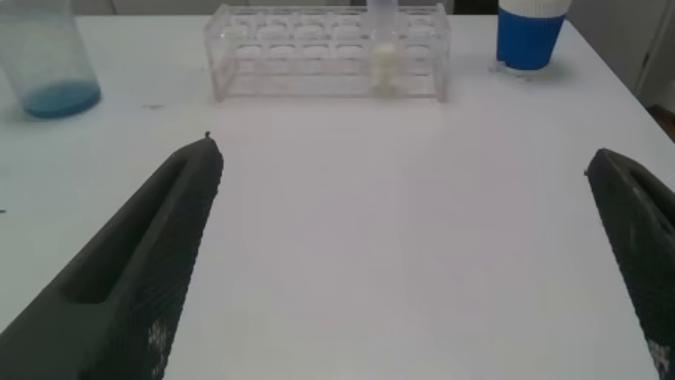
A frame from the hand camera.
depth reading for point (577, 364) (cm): 26
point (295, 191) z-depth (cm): 39
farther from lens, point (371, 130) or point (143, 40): point (143, 40)
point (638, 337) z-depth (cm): 27
